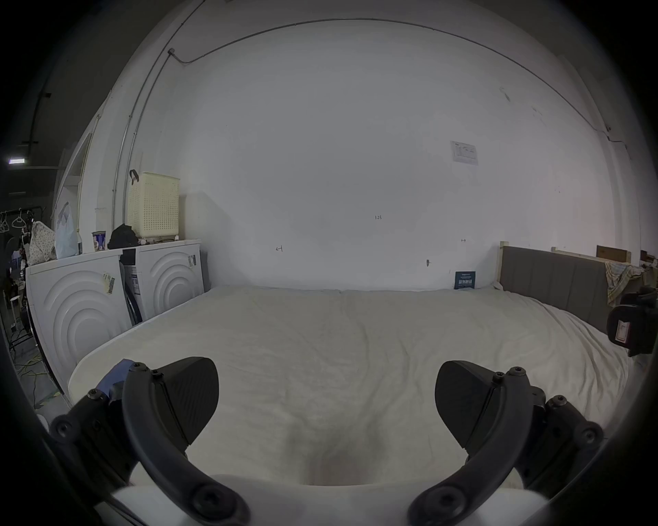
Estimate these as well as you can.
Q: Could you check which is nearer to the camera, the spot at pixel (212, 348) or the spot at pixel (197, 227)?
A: The spot at pixel (212, 348)
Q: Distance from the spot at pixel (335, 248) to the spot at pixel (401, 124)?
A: About 0.983 m
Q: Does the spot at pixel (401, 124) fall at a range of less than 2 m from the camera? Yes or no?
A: Yes
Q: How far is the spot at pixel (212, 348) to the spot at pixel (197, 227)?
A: About 1.220 m
